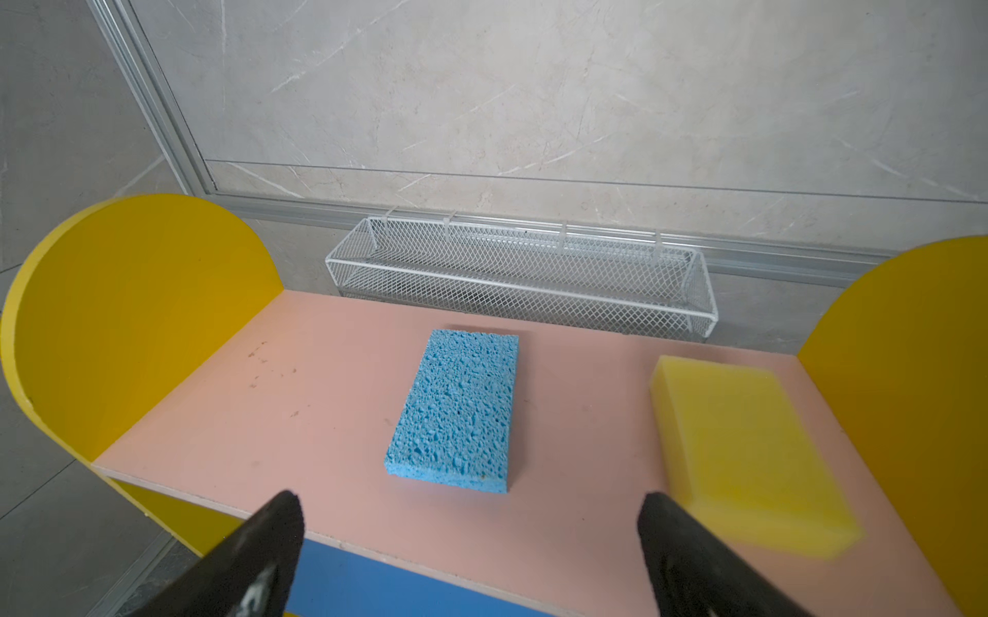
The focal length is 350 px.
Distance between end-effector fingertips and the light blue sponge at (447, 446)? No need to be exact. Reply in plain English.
The light blue sponge at (447, 446) is located 122 mm from the end effector's fingertips.

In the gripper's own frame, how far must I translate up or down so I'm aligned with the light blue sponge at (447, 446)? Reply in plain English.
The TCP, moving up or down in gripper coordinates to center on the light blue sponge at (447, 446), needs to go 78 mm down.

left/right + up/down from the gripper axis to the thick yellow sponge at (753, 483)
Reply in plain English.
Aligning the claw with the thick yellow sponge at (753, 483) in gripper coordinates takes 142 mm to the right and 63 mm down.

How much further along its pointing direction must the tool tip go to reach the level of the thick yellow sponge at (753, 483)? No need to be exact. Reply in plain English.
In the pointing direction, the distance still to close between the jaws and the thick yellow sponge at (753, 483) is 55 mm.

